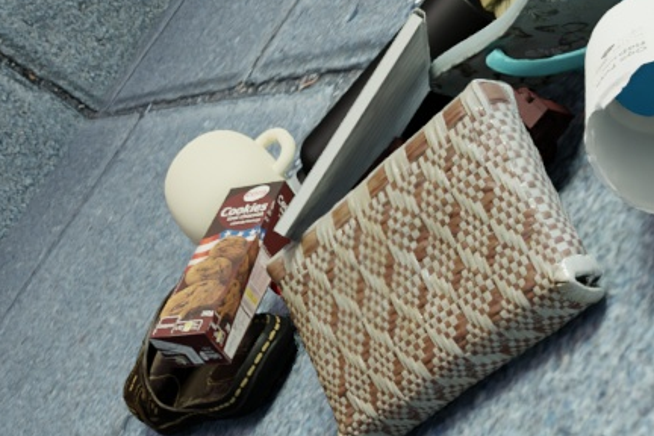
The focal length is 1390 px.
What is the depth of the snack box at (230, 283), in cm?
96.0
